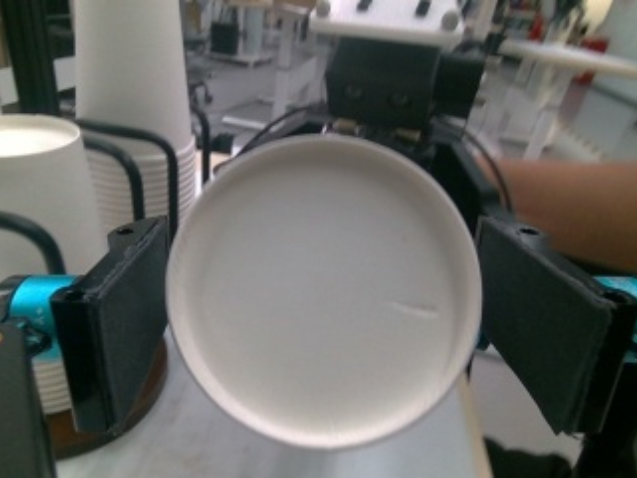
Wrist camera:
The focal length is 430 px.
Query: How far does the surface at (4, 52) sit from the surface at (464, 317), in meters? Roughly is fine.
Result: 2.44 m
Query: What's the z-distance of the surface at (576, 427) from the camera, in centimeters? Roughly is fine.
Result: 8 cm
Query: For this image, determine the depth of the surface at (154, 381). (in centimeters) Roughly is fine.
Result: 23 cm
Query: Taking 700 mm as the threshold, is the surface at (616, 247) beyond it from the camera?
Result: no
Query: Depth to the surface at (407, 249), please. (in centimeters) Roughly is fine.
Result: 9 cm
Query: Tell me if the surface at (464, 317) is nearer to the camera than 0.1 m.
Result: yes
